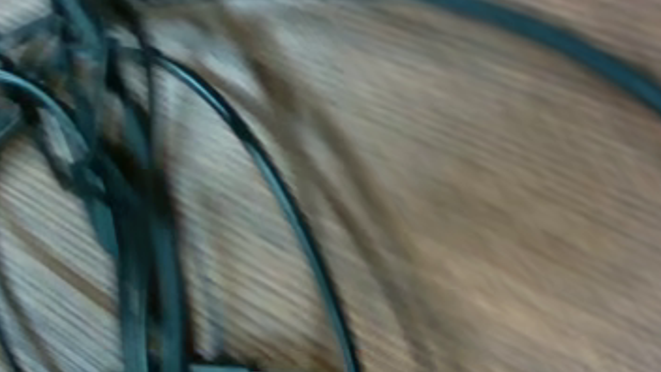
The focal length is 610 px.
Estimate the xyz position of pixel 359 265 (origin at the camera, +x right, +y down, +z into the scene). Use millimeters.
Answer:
(6, 18, 138)

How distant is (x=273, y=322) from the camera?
14.5cm

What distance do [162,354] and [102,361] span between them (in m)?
0.022

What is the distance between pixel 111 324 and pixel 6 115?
0.224ft

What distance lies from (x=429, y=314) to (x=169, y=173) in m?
0.070

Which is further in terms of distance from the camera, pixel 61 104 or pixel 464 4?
pixel 61 104

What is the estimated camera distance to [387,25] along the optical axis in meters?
0.133

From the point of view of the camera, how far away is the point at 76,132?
0.151 m

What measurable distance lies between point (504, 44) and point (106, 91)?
96 millimetres

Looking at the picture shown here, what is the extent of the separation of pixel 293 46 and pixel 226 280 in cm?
5.8

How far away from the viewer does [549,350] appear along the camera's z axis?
0.421ft

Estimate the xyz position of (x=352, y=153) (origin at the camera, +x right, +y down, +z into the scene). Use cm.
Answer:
(0.4, -0.7, 13.7)

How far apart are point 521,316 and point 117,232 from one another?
95mm

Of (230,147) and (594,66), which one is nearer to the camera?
(594,66)

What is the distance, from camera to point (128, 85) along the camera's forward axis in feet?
0.499

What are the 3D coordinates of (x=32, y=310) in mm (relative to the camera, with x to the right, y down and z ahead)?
(-88, 37, 167)

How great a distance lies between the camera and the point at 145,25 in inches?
5.89

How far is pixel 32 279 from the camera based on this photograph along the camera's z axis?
0.166 meters

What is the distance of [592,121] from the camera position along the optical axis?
124 millimetres

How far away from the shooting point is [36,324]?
0.550 ft

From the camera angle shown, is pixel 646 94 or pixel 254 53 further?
pixel 254 53
